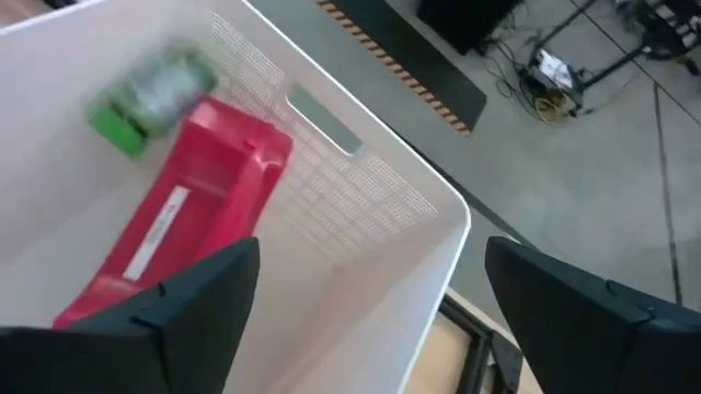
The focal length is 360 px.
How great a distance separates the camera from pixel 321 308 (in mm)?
387

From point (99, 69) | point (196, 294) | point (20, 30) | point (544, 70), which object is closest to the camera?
point (196, 294)

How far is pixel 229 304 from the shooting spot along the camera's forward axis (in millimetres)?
81

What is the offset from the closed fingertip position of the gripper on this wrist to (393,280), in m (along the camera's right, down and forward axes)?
(0.028, 0.054, 0.204)

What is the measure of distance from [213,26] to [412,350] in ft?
0.960

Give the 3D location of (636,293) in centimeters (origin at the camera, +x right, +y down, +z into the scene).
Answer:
(5.9, 2.0, 7.2)

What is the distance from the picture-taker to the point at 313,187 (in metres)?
0.365

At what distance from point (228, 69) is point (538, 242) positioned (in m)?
1.885

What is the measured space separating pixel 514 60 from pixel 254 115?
2.582m

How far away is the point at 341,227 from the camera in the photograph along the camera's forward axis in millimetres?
385

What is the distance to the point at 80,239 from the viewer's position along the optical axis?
328 mm

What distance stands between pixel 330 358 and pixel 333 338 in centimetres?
2.5

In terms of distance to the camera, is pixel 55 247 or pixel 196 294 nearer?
pixel 196 294

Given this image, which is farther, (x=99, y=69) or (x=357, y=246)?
(x=357, y=246)

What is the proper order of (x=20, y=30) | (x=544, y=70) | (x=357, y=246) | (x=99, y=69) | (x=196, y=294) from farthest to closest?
(x=544, y=70), (x=357, y=246), (x=99, y=69), (x=20, y=30), (x=196, y=294)

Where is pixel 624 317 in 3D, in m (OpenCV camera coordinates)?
(0.049, 0.021, 0.063)

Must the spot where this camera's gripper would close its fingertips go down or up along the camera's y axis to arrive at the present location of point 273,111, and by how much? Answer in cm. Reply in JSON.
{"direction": "up", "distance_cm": 9.8}

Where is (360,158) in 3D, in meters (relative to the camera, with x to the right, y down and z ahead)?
(0.010, -0.036, 0.318)

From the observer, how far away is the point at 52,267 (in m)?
0.311

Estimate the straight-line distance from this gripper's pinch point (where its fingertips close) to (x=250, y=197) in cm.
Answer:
17.0

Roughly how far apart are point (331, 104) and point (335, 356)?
0.210 m

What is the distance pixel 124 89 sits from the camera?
288 mm

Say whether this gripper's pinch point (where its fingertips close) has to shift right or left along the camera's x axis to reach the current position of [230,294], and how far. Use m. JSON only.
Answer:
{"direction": "left", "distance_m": 0.038}

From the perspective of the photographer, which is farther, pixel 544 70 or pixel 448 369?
pixel 544 70

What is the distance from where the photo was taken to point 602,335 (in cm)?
6.8

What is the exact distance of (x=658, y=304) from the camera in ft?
0.223

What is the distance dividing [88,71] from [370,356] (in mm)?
291
